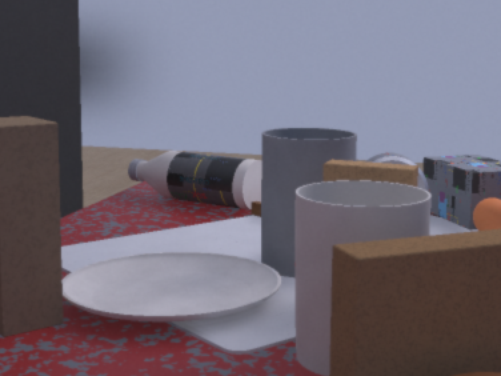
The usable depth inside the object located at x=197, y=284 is 0.5 in.
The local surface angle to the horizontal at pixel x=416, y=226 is 90°.
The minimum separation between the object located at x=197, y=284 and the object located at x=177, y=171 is 9.6 in.
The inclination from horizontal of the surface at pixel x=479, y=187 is 90°.
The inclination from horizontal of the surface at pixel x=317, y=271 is 89°.
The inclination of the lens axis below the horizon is 11°.
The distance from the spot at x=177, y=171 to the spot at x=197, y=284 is 14.6 in.
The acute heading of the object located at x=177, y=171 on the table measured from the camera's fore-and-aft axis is 57°.
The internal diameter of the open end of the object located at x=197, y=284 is 7.0 in.
